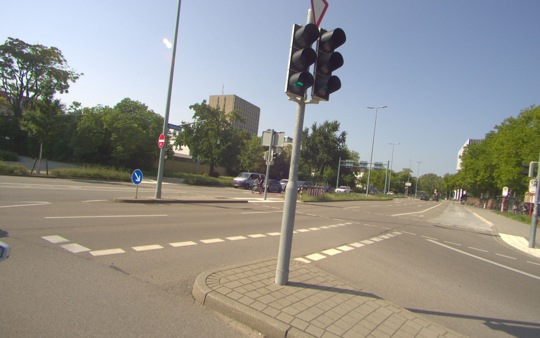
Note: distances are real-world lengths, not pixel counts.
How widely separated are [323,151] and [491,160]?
3764 centimetres

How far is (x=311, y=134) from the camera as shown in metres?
76.6

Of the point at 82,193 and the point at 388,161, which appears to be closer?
the point at 82,193

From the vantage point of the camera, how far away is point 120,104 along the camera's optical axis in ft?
99.9

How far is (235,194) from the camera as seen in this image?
2249 cm

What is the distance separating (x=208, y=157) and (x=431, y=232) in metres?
38.5

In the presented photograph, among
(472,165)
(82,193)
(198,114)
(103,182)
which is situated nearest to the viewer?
(82,193)

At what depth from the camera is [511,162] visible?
145ft

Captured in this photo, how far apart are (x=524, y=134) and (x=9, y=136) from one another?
79582 millimetres

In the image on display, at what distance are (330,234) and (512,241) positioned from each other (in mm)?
8521

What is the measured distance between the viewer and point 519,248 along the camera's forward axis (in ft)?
32.9

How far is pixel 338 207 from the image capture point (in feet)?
61.6

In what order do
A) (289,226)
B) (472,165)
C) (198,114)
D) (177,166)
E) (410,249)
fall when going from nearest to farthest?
1. (410,249)
2. (289,226)
3. (198,114)
4. (177,166)
5. (472,165)

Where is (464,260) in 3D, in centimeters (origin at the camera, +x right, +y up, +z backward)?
(498, -208, -714)

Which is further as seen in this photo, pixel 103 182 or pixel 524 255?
pixel 103 182

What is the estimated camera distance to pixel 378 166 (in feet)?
204

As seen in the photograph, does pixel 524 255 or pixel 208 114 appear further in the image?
pixel 208 114

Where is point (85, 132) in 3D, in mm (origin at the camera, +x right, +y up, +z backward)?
(-18465, 4237, -27655)

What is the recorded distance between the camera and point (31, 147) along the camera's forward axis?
37.4 meters

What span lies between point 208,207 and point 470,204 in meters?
88.0

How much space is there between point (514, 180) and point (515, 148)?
510cm

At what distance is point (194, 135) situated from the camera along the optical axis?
44.0m

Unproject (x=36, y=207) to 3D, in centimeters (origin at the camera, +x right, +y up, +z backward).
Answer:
(-643, -81, -759)
